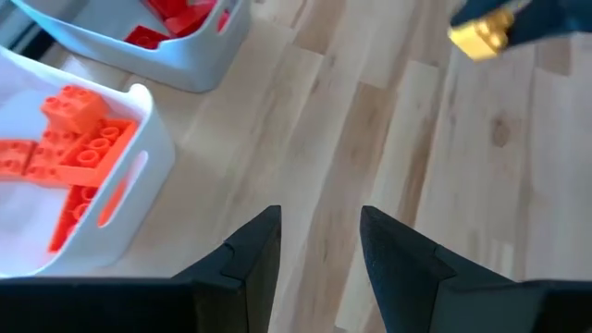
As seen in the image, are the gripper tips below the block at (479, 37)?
Yes.
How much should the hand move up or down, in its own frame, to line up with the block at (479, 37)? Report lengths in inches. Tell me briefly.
A correction of 2.8 inches up.
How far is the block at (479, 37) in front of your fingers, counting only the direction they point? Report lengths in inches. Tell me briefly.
Still 4.5 inches.
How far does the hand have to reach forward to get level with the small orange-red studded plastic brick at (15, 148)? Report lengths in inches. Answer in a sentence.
It's 5.5 inches.
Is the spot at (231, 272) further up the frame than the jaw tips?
No.
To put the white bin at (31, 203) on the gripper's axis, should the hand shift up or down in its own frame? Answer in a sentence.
It's down.
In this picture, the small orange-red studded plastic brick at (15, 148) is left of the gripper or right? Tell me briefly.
Left, judging by the image.
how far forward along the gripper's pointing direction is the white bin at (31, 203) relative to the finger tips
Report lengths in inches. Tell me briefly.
Looks like 5.0 inches.
